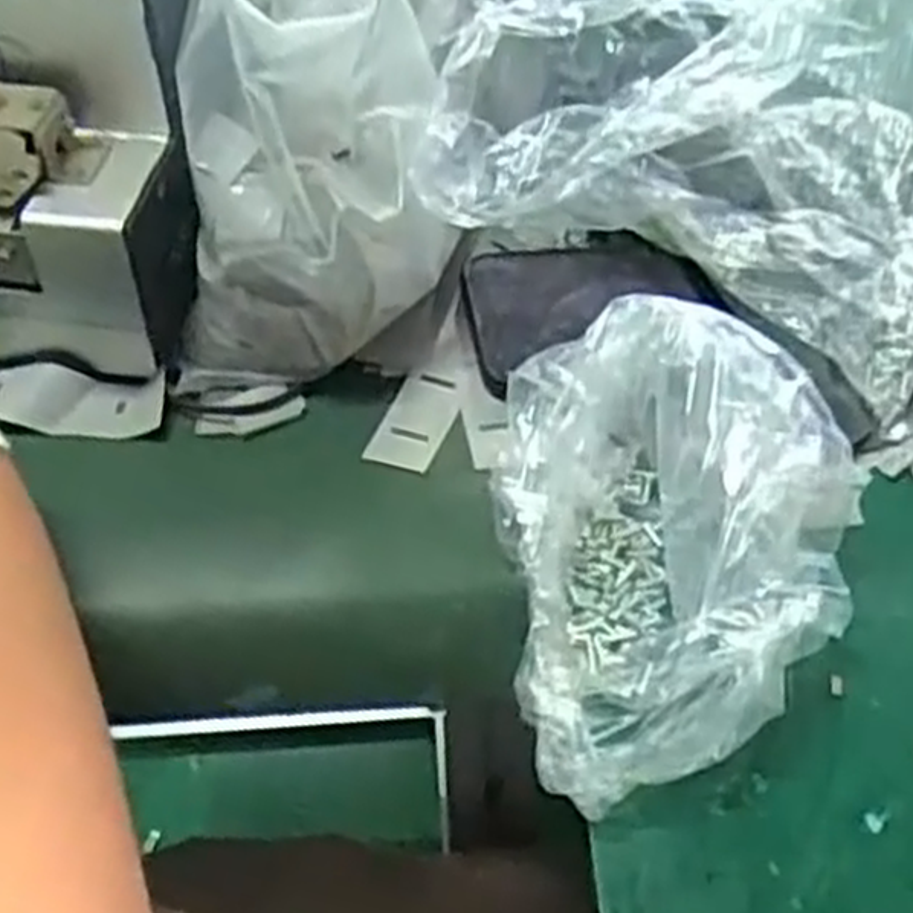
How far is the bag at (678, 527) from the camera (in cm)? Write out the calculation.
Opposite edges: (655, 294), (655, 786)
Real size ≈ 15.7 cm
Size in pixels = 786 − 294 = 492 px
Focal length ≈ 1230 px
Distance = focal length × real size / size in pixels = 1230 × 15.7 / 492 = 39.2 cm
